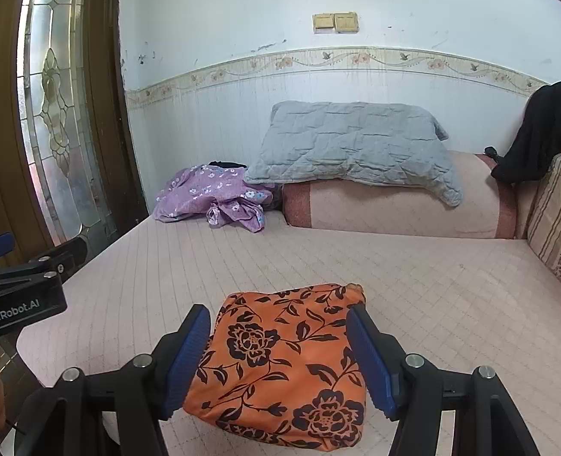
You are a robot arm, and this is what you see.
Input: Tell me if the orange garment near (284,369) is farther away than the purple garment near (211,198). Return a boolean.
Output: false
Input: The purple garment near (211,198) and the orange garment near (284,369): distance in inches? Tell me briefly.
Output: Approximately 23.2 inches.
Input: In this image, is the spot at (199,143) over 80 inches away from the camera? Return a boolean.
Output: false
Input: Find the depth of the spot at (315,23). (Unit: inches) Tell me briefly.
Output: I'd estimate 31.0 inches.
